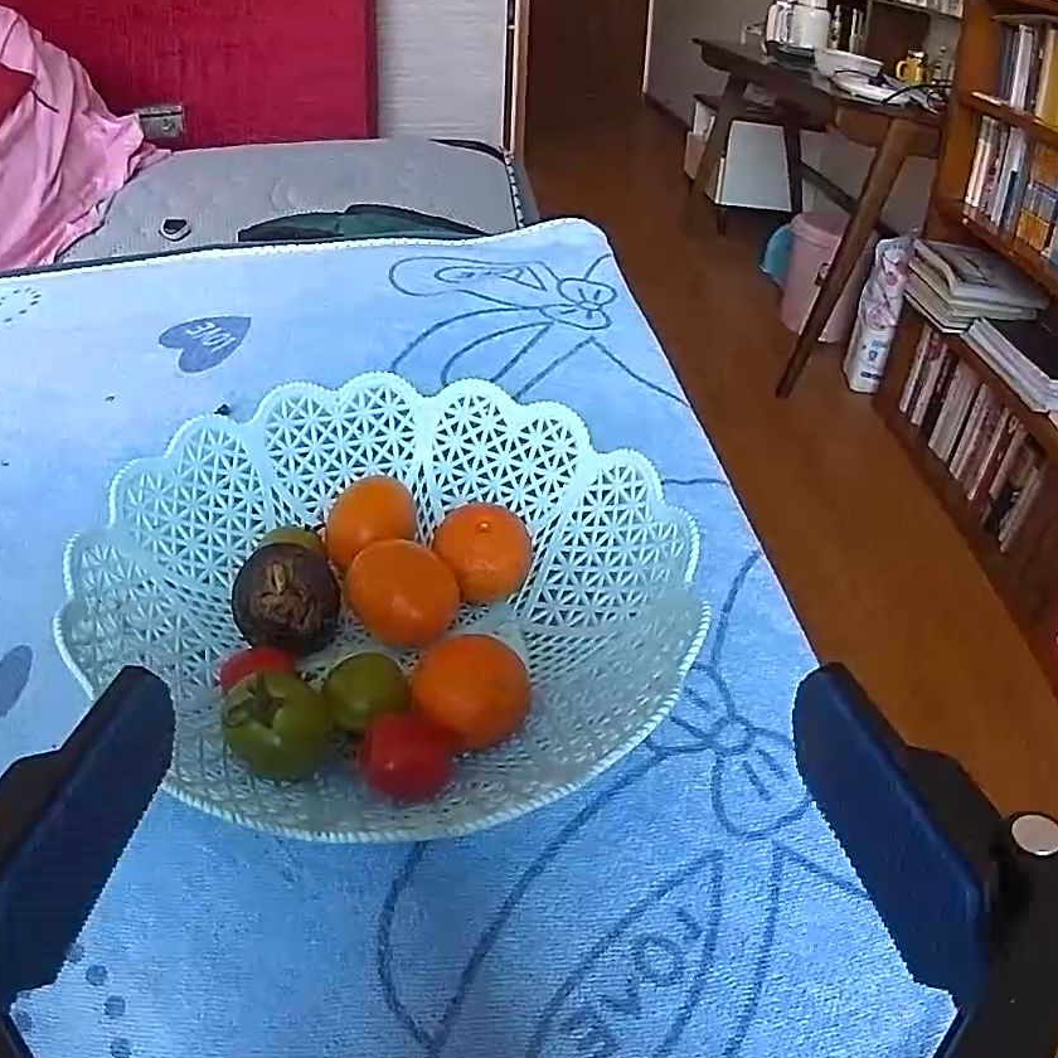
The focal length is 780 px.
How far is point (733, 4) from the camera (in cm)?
320.3
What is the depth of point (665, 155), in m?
3.72
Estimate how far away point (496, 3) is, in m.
2.98
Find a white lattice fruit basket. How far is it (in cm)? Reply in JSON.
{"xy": [559, 438], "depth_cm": 31.9}
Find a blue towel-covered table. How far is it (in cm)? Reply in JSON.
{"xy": [258, 1056], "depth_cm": 15.9}
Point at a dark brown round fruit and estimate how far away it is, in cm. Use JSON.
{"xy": [286, 596], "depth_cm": 25.9}
